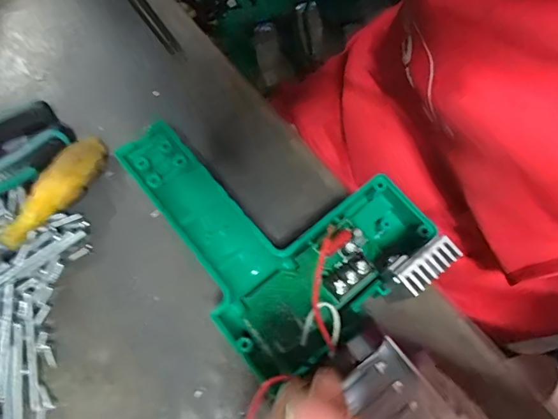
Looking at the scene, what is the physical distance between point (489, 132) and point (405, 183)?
14.1 centimetres

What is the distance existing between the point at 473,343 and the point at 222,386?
13.6 centimetres

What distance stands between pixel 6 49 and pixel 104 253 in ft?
0.562

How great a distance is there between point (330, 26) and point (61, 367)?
1088 mm

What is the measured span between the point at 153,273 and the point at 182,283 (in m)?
0.019

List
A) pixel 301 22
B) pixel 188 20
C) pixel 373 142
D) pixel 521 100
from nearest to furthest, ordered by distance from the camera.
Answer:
pixel 521 100
pixel 188 20
pixel 373 142
pixel 301 22

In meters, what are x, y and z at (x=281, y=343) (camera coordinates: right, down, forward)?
(0.001, 0.067, 0.210)

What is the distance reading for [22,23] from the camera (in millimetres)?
303

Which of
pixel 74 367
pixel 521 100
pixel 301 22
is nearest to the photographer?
pixel 521 100

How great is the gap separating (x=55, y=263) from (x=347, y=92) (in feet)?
1.017

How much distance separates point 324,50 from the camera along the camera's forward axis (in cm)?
112.4

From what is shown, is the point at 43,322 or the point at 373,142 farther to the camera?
the point at 373,142

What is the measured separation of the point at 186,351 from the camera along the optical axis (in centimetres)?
23.0

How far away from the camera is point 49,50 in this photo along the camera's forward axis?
0.296 meters

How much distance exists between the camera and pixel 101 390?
0.225m

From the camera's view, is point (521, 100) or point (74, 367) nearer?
point (521, 100)

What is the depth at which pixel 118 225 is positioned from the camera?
255 mm

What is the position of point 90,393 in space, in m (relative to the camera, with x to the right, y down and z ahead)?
(-0.101, 0.098, 0.225)

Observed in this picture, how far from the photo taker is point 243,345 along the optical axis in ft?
0.666

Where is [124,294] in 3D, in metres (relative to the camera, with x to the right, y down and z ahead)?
(-0.089, 0.049, 0.241)

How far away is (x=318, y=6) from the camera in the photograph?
111.4 cm

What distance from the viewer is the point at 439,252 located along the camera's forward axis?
0.623ft

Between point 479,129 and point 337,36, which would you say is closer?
point 479,129
